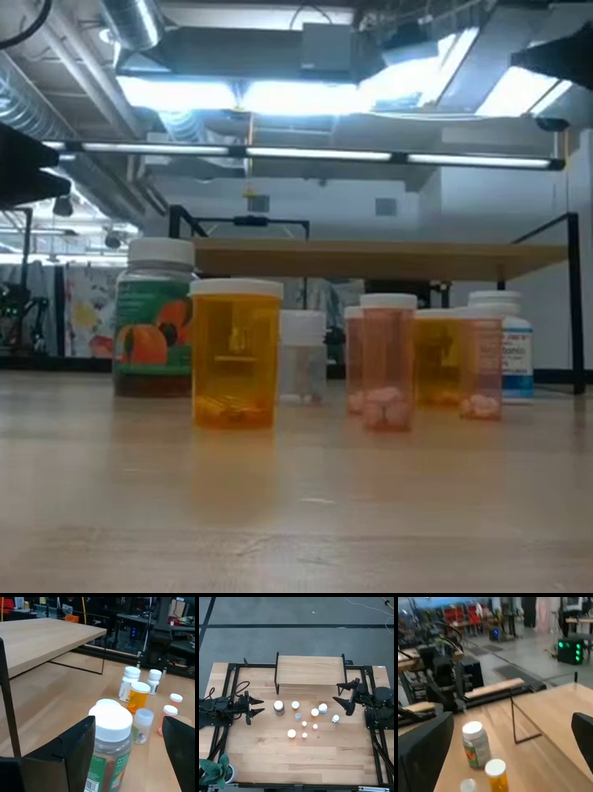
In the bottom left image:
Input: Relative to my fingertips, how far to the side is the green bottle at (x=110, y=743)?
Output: 1.2 centimetres to the left
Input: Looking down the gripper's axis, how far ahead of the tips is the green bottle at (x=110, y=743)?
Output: 5.9 centimetres
